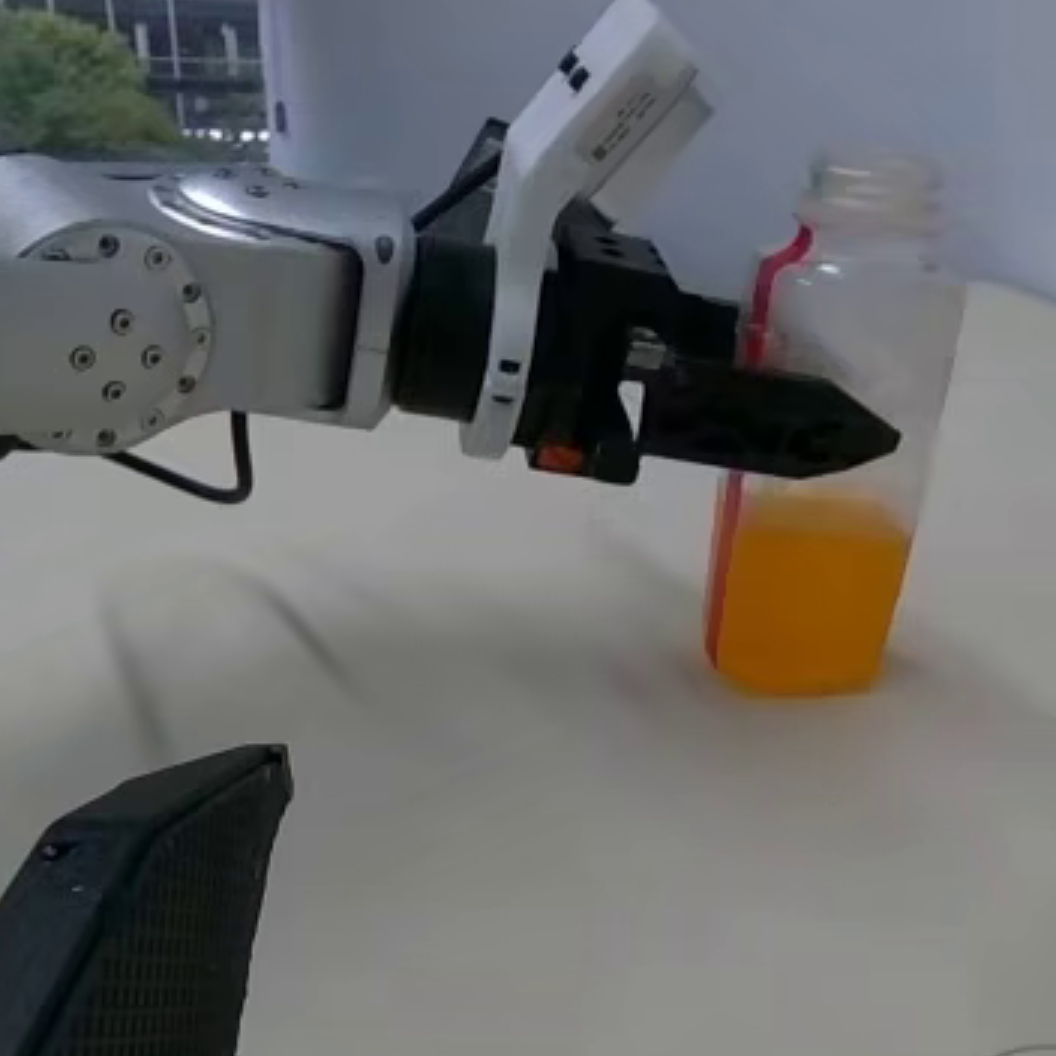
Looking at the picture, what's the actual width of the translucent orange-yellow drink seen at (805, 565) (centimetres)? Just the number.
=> 5.8
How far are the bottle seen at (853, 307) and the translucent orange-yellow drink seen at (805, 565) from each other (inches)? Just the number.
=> 3.0
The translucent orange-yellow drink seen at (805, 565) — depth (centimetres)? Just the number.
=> 35.1
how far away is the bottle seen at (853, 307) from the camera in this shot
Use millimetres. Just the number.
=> 315
